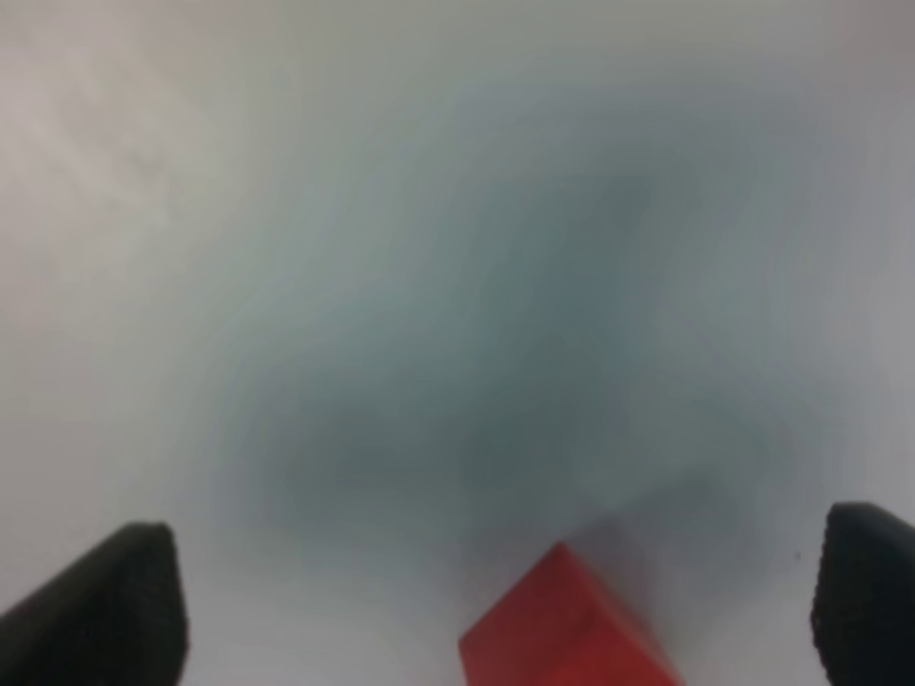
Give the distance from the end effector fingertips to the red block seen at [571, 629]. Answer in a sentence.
Distance is 0.088 meters.
